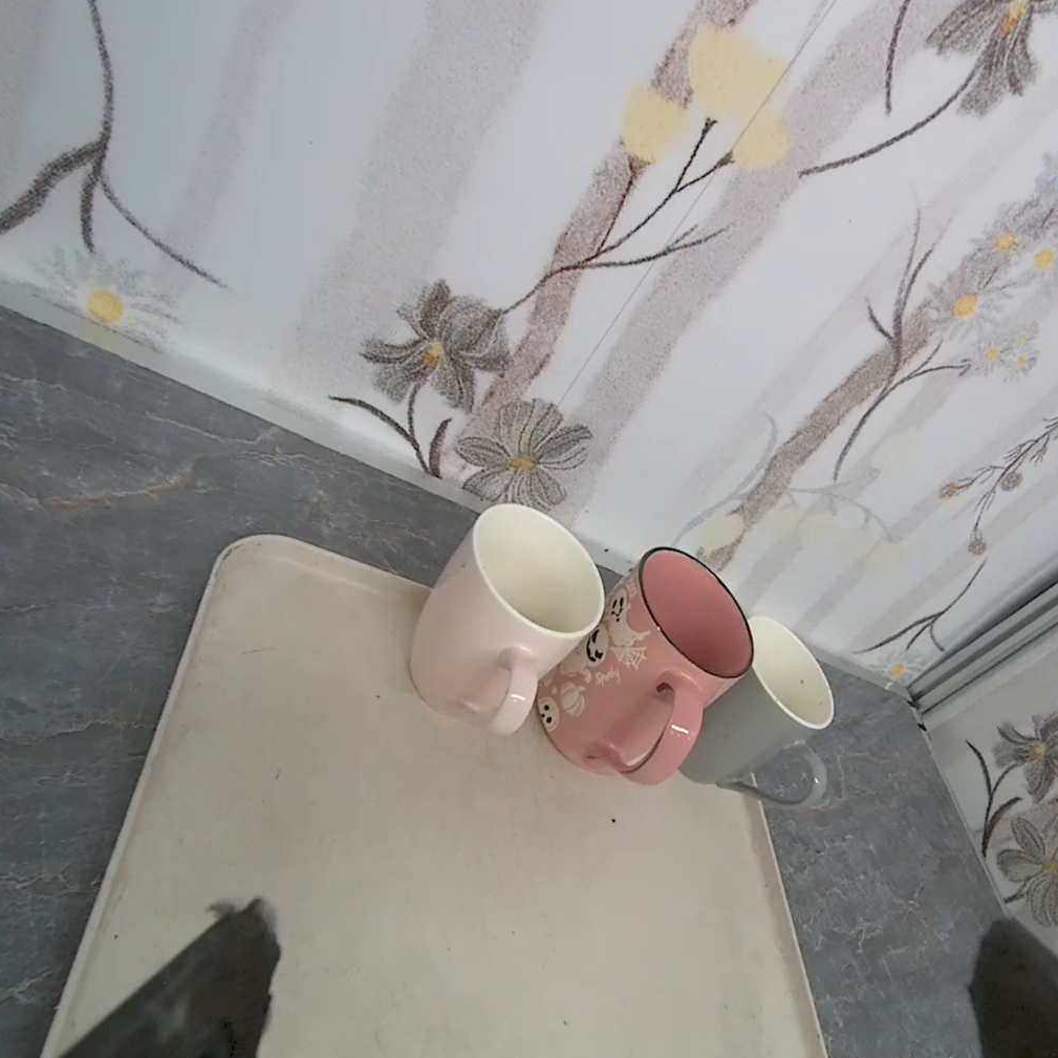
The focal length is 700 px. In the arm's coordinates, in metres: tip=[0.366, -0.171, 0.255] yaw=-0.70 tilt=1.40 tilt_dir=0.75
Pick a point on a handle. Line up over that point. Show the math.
Handle: at (517, 661)
Going straight down, the gripper lands: below the picture
Gap right in the picture ~ 0.055 m
Gap up in the picture ~ 0.190 m
Picture right, in the arm's axes = (cos(yaw), sin(yaw)) = (cos(-0.70), sin(-0.70)) = (0.765, -0.644)
Picture up, in the arm's axes = (-sin(yaw), cos(yaw)) = (0.644, 0.765)
Move = gap right * picture right + gap up * picture up = 0.055 * (0.765, -0.644) + 0.190 * (0.644, 0.765) = (0.164, 0.110) m
Target = tip + move = (0.366, -0.171) + (0.164, 0.110) = (0.530, -0.061) m
Length of the move = sqrt(0.164**2 + 0.110**2) = 0.197 m
Already lined up (within 0.02 m)? 0.197 >= 0.02, so no
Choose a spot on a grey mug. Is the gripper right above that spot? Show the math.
Grey mug: at (776, 708)
Going straight down, the gripper lands: below the picture
Gap right in the picture ~ 0.226 m
Gap up in the picture ~ 0.238 m
Picture right, in the arm's axes = (cos(yaw), sin(yaw)) = (cos(-0.70), sin(-0.70)) = (0.765, -0.644)
Picture up, in the arm's axes = (-sin(yaw), cos(yaw)) = (0.644, 0.765)
Move = gap right * picture right + gap up * picture up = 0.226 * (0.765, -0.644) + 0.238 * (0.644, 0.765) = (0.326, 0.037) m
Target = tip + move = (0.366, -0.171) + (0.326, 0.037) = (0.692, -0.134) m
Length of the move = sqrt(0.326**2 + 0.037**2) = 0.328 m
Lined up (within 0.02 m)? 0.328 >= 0.02, so no
